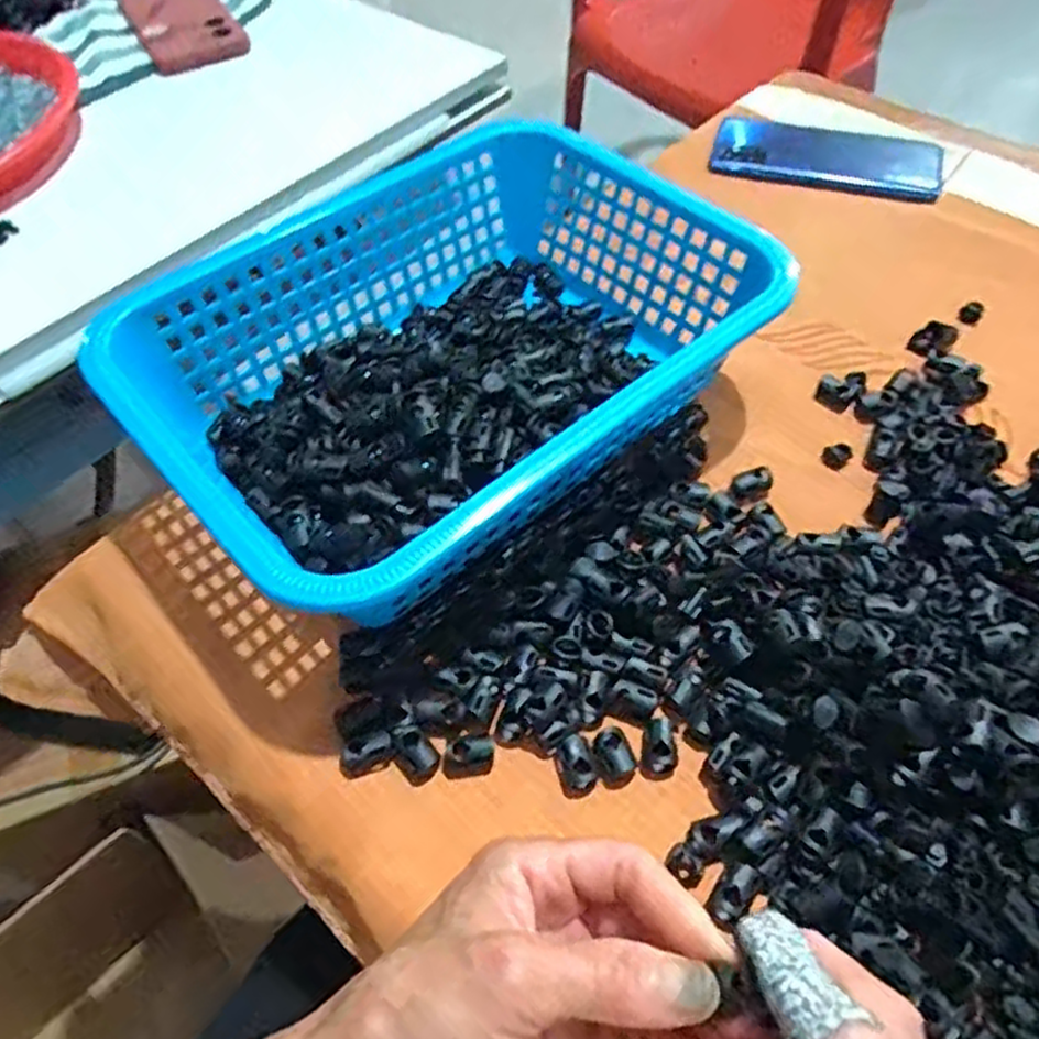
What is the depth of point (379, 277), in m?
0.373
